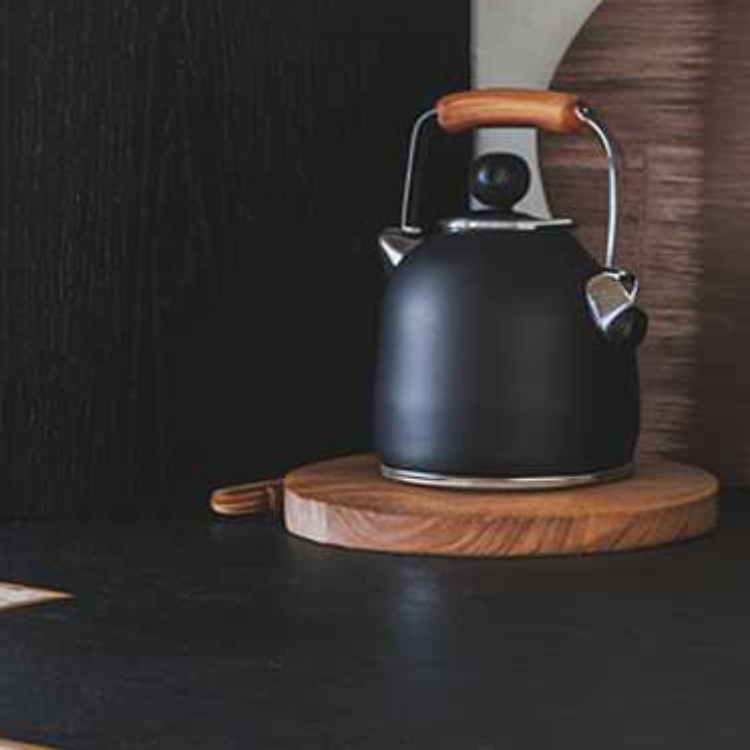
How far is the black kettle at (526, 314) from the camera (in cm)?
183.3
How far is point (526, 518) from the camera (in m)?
1.797
